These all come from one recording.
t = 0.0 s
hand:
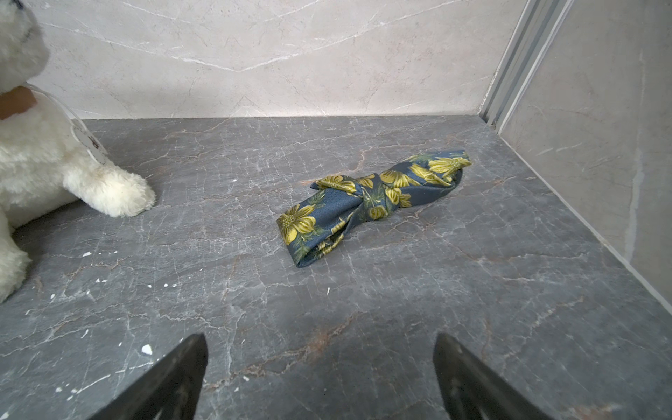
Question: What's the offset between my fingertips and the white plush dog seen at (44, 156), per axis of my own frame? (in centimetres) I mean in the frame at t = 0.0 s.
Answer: left by 22.9 centimetres; up by 3.9 centimetres; forward by 12.5 centimetres

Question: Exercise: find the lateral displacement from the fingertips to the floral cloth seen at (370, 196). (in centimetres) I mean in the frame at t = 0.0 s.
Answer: right by 4.1 centimetres

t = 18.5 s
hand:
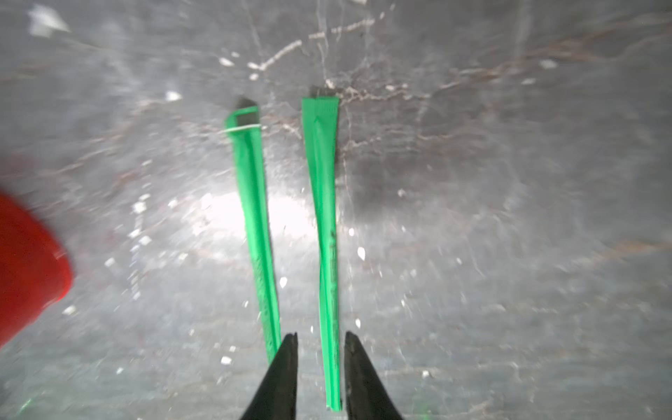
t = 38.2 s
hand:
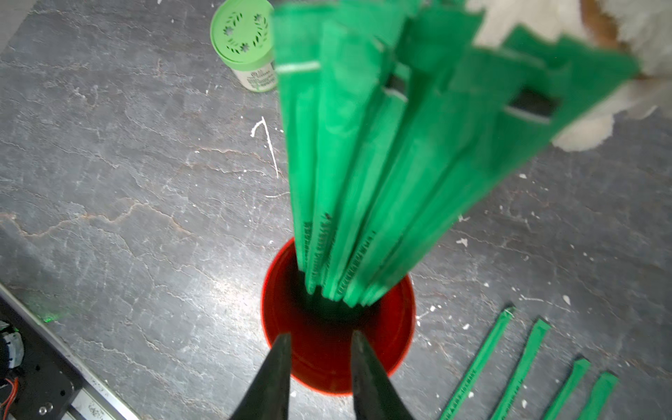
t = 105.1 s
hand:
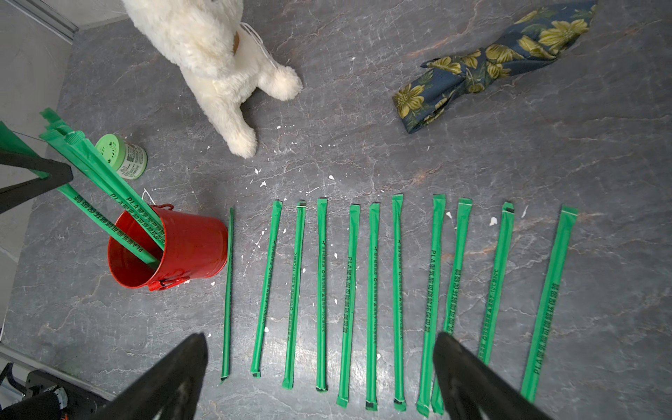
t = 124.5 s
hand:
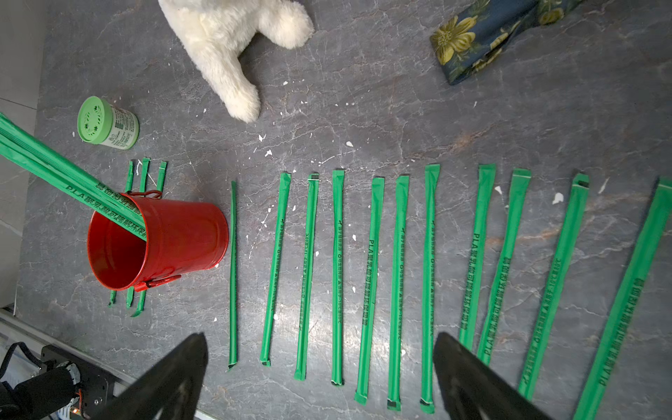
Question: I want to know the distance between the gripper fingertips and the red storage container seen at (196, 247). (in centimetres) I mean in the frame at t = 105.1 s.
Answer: 28.1 centimetres

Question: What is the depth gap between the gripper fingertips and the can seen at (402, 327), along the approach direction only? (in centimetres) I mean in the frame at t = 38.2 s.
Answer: 3.9 centimetres

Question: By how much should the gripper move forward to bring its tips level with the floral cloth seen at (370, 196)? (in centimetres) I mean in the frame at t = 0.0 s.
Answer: 13.3 centimetres

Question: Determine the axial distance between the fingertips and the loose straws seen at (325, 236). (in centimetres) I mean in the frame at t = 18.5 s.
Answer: 4.3 centimetres

